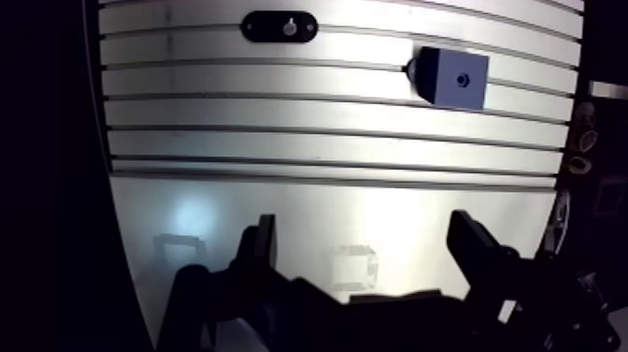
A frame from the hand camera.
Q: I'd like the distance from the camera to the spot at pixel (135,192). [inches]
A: It's roughly 21.7 in from the lens.
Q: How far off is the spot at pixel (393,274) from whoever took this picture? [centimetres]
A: The depth is 60.6 cm.
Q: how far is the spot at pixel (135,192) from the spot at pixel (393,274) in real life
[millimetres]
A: Straight line: 467 mm.
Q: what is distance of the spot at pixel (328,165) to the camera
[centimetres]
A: Estimated at 54.6 cm.
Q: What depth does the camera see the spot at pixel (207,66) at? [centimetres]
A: It's about 48.7 cm away.
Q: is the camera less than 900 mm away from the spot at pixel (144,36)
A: Yes
